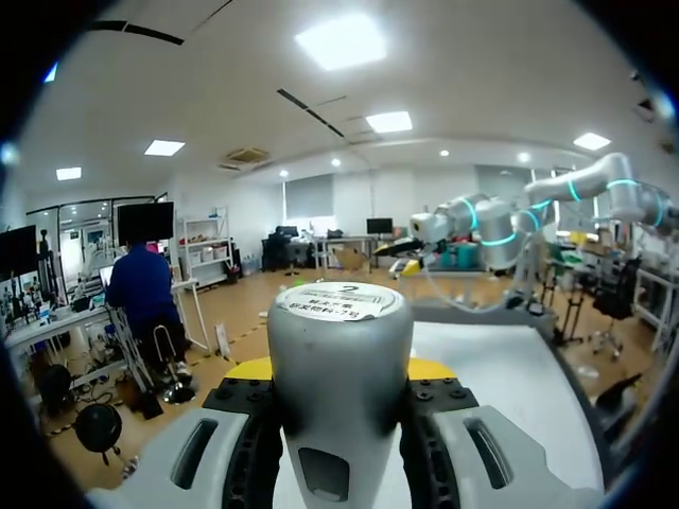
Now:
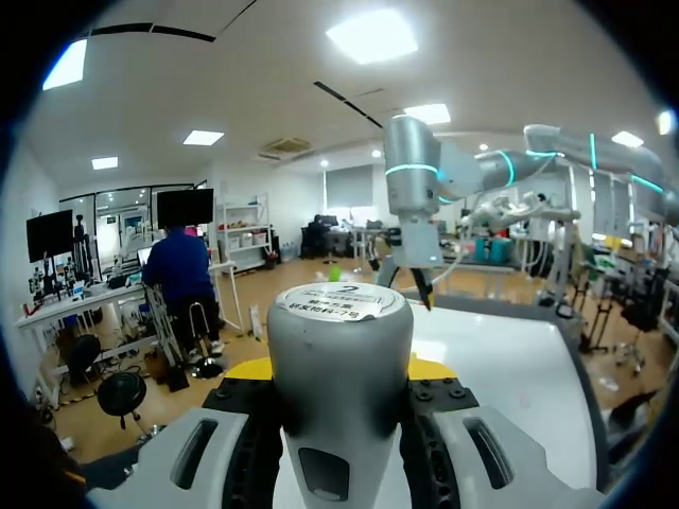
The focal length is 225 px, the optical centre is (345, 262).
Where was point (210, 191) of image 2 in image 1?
[170, 204]
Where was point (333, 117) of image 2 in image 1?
[295, 126]
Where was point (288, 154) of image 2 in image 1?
[247, 164]
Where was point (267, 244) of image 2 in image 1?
[228, 258]
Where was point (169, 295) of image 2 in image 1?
[132, 317]
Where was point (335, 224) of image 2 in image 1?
[296, 235]
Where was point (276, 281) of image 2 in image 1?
[239, 296]
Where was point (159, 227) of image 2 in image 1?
[120, 243]
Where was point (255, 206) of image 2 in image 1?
[215, 219]
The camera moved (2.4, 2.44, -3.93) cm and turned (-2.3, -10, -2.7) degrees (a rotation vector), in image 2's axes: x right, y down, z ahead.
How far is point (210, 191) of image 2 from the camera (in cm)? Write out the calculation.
Same point in image 1: (170, 204)
Lens distortion: too large to triangulate
Depth ≈ 188.5 cm
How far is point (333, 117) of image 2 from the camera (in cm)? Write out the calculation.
Same point in image 1: (295, 126)
Lens distortion: too large to triangulate
Depth ≈ 284.3 cm
